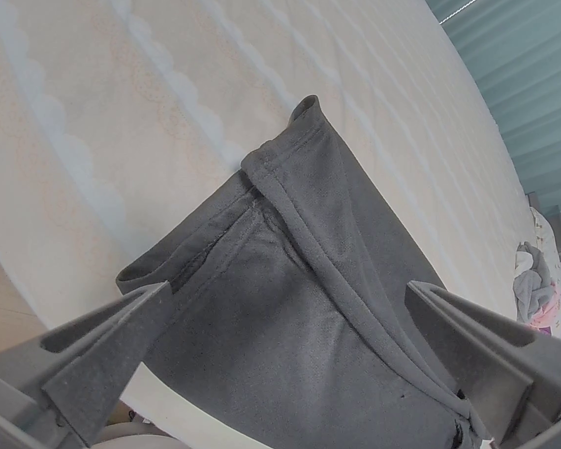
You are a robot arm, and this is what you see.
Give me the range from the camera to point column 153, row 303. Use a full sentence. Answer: The image puts point column 153, row 303 at a depth of 8.9 cm.
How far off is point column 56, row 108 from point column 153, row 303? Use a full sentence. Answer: Point column 153, row 303 and point column 56, row 108 are 11.4 cm apart.
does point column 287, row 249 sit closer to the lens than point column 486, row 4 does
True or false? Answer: true
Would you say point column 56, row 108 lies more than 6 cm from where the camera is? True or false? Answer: true
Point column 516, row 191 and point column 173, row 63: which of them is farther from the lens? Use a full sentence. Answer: Of point column 516, row 191 and point column 173, row 63, the one with the larger depth is point column 516, row 191.
